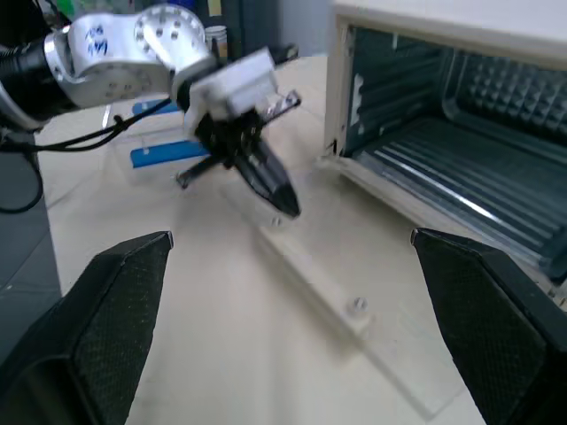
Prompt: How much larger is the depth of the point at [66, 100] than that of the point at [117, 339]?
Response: by 238 mm

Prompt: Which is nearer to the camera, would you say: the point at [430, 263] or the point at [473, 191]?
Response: The point at [430, 263] is closer.

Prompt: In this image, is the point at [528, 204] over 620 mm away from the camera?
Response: no

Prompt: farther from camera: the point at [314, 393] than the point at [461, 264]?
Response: yes

